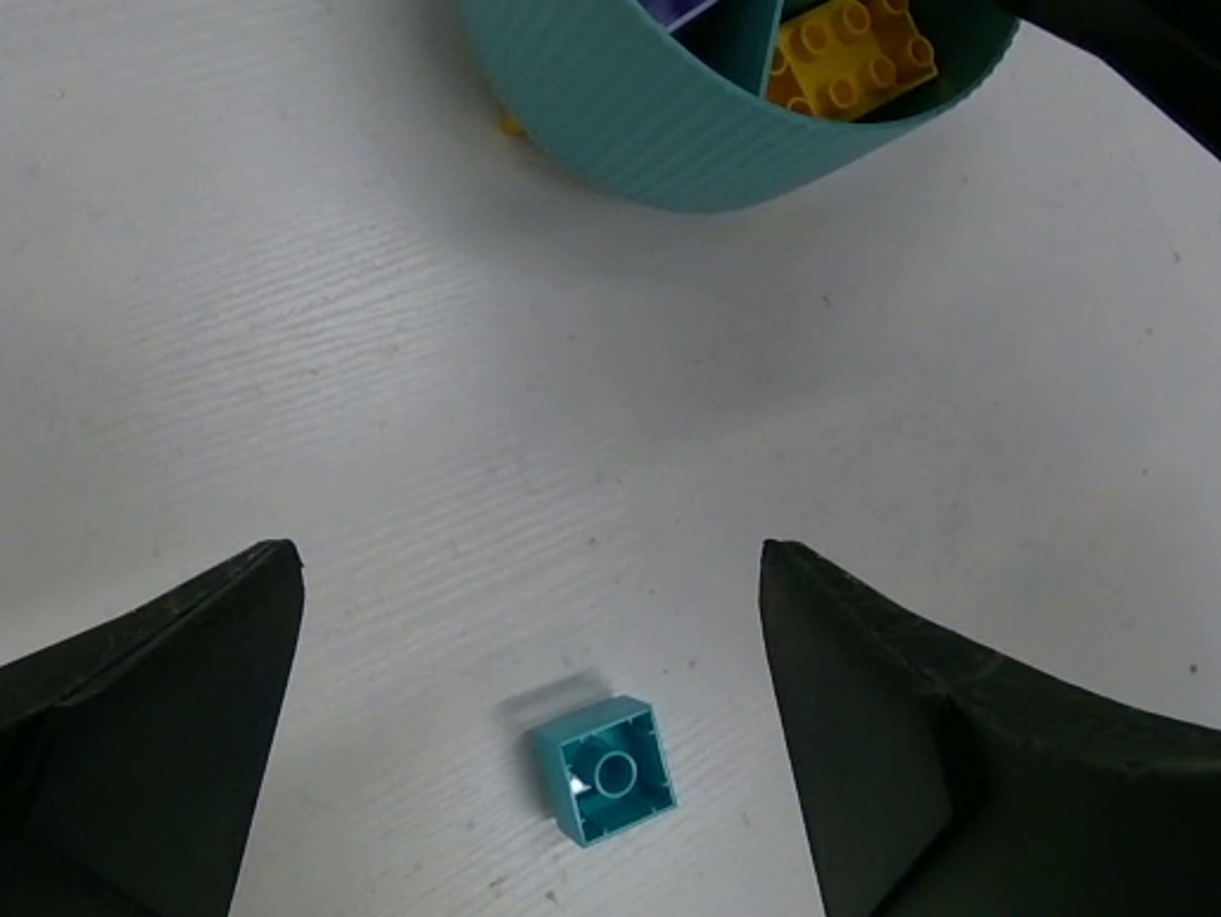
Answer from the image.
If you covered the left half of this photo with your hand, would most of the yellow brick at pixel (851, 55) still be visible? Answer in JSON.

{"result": "yes"}

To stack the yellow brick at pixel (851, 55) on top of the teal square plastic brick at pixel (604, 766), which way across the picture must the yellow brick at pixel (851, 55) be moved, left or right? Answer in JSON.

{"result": "left"}

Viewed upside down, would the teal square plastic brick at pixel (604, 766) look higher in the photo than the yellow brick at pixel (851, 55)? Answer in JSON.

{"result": "yes"}

